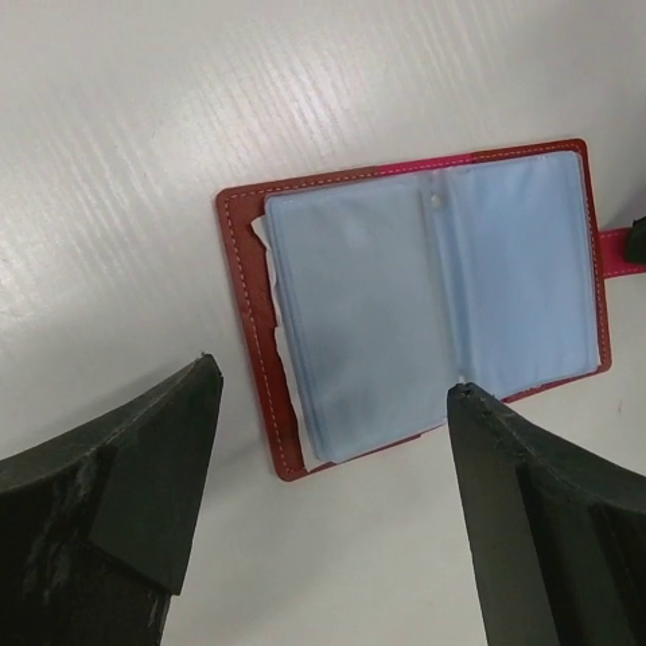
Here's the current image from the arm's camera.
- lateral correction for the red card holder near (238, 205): Left.
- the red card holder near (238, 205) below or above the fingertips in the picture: Above.
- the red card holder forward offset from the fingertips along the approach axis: 0.061 metres.
